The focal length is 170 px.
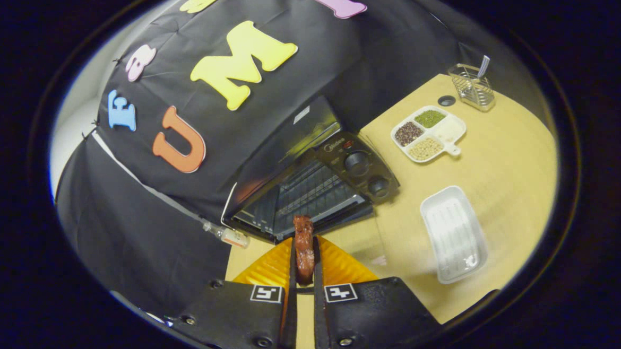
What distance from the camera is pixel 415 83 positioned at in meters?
0.480

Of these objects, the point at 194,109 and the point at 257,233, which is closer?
the point at 257,233

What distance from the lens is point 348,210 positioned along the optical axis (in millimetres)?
331

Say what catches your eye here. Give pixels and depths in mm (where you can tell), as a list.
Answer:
- wire basket (471, 86)
- small bottle (226, 237): 523 mm
- wire rack (309, 193)
- wooden table (503, 159)
- empty white tray (454, 233)
- black toaster oven (333, 159): 234 mm

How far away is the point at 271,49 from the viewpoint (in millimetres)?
425

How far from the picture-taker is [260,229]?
1.229ft

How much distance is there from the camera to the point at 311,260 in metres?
0.095

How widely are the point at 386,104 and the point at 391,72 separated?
144 mm

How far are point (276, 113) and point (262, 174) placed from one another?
354mm

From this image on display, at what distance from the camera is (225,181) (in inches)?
28.71

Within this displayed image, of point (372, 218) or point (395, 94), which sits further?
point (395, 94)

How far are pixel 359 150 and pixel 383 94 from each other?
45.8 centimetres

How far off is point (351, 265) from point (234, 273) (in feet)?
2.222

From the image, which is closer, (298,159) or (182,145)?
(298,159)

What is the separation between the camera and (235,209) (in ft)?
1.040

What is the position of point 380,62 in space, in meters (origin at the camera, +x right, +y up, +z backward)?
(0.248, 0.447, -0.443)

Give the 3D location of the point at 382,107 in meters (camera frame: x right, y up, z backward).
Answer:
(0.263, 0.276, -0.547)

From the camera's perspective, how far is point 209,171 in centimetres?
69.5
